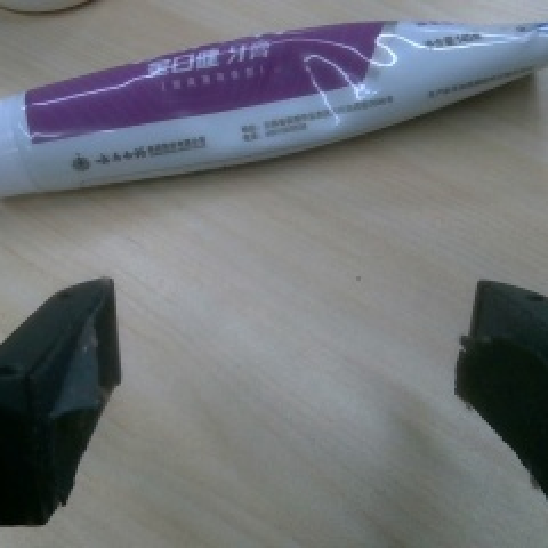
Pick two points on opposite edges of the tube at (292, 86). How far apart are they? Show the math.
True size ≈ 3.5 cm
Edge pixels: (281, 34), (306, 150)
Size in the image = sqrt((306 - 281)^2 + (150 - 34)^2) = 119 px
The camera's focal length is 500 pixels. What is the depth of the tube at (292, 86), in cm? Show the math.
Distance = focal length * true size / size in the image = 500 * 3.5 / 119 = 14.7 cm
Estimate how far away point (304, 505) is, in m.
0.113
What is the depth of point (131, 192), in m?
0.160
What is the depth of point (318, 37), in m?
0.147
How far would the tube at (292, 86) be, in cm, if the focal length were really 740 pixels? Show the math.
Distance = focal length * true size / size in the image = 740 * 3.5 / 119 = 21.8 cm
